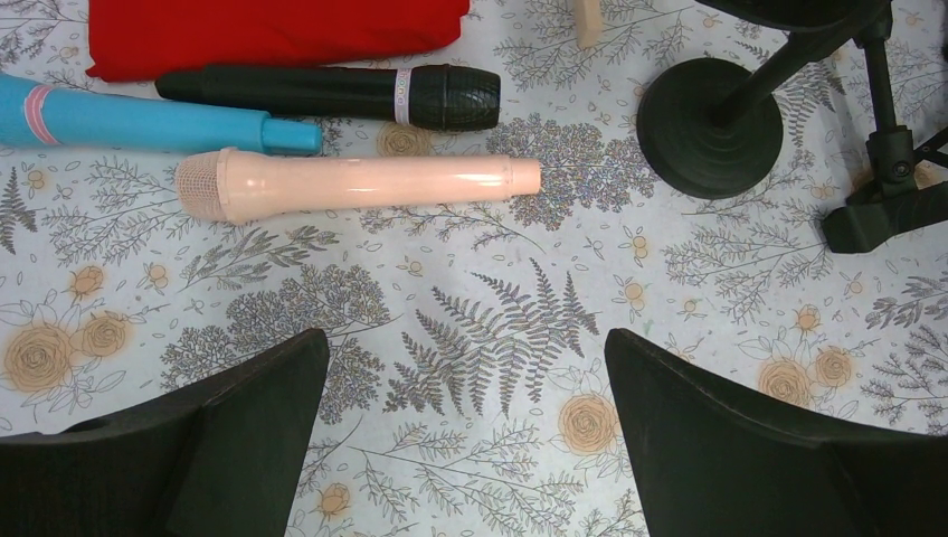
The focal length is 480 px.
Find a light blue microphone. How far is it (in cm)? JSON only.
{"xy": [145, 122], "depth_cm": 30.8}
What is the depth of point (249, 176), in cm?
29.4
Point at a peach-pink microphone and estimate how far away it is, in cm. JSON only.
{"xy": [359, 185], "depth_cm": 31.0}
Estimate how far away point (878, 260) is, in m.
0.361
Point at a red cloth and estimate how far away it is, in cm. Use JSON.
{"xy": [280, 31], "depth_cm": 32.9}
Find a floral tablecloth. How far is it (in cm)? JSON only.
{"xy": [481, 324], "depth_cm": 33.2}
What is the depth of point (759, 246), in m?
0.356
